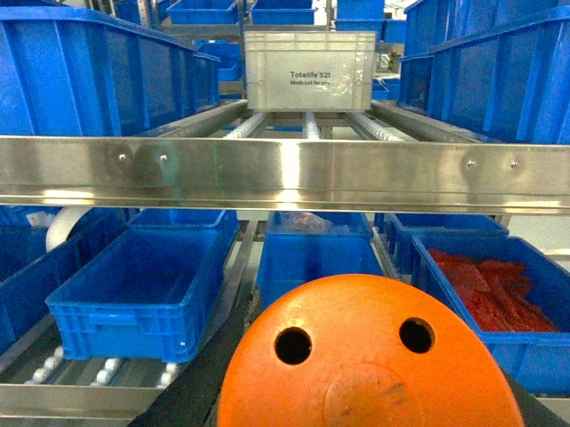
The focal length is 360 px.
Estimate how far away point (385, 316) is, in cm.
7.4
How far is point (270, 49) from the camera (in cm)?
103.9
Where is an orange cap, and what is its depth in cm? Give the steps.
Pixel: (365, 365)
Opposite edges: (235, 350), (488, 350)
Apparent span = 488 - 235 = 253 px
Physical span ≈ 5.2 cm
Distance = focal length * physical span / apparent span = 360 * 5.2 / 253 = 7.4 cm
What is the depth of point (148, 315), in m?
0.785
